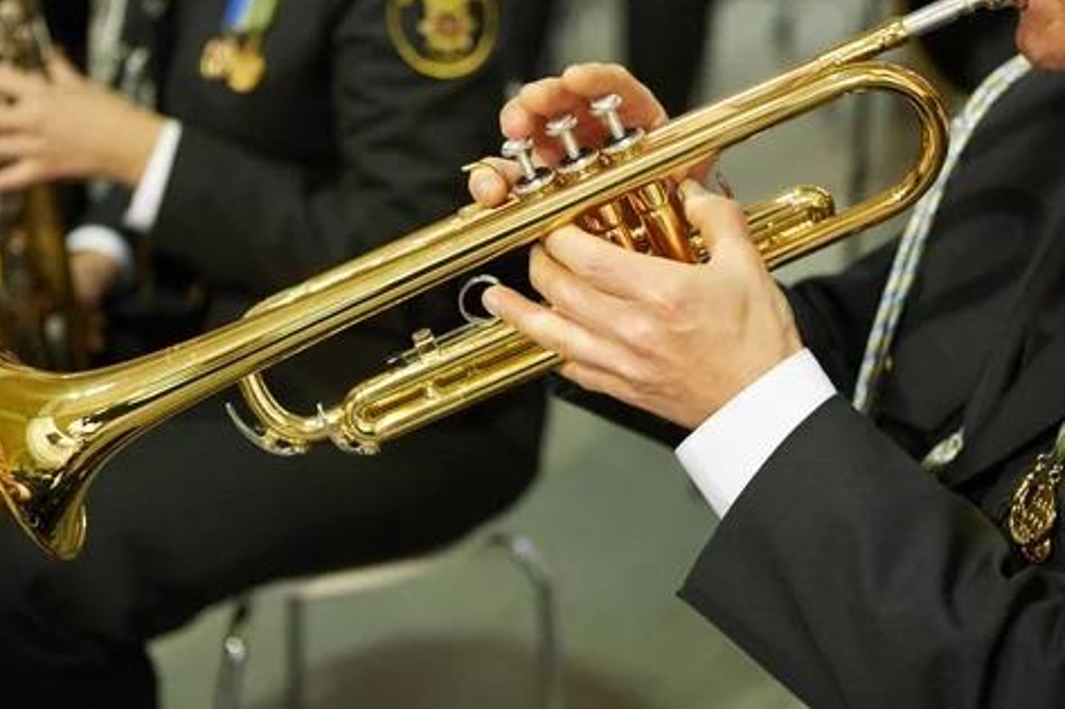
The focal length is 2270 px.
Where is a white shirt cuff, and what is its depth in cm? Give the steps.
Pixel: (753, 428)
Edges: (696, 485), (818, 363)
Apparent size = sqrt((818 - 696)^2 + (485 - 363)^2) = 173 px
True size: about 8.5 cm
Depth = focal length * true size / apparent size = 2270 * 8.5 / 173 = 111.5 cm
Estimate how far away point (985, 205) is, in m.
1.293
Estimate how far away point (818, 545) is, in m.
1.103
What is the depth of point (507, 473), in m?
1.548
